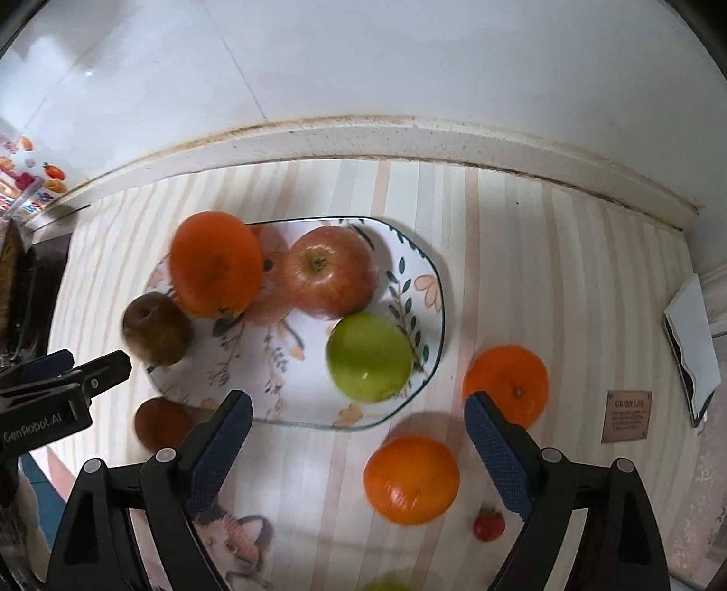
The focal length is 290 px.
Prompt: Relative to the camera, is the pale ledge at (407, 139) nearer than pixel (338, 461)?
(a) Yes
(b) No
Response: (b) No

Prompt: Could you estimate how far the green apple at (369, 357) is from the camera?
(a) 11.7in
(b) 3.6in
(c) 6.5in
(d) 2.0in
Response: (c) 6.5in

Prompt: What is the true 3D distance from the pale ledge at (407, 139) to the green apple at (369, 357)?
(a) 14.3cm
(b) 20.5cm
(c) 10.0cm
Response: (b) 20.5cm

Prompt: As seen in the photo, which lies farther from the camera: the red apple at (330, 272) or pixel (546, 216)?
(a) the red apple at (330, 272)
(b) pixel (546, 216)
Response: (b) pixel (546, 216)

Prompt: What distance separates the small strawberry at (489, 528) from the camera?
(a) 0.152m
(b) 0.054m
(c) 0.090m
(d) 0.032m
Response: (a) 0.152m

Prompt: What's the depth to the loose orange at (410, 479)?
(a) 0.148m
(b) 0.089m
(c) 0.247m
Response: (a) 0.148m

